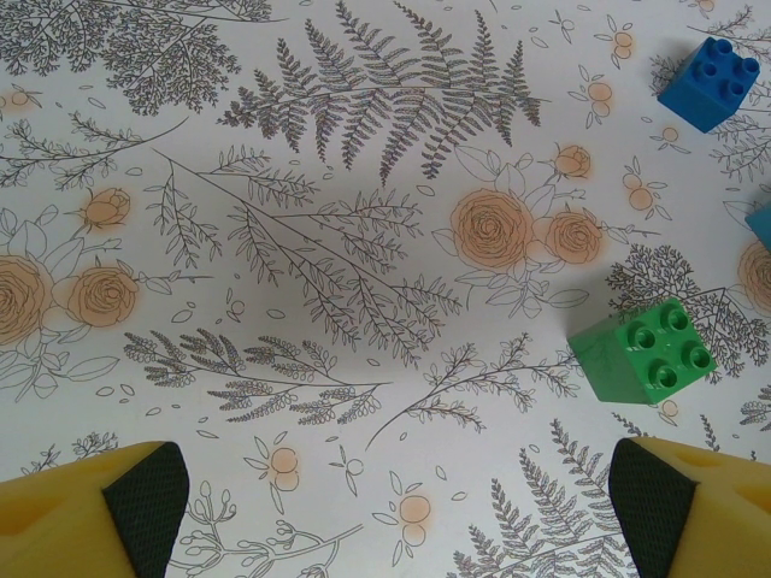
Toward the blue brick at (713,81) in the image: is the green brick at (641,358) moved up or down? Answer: Up
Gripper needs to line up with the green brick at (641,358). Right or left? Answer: Right
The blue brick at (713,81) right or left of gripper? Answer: Right
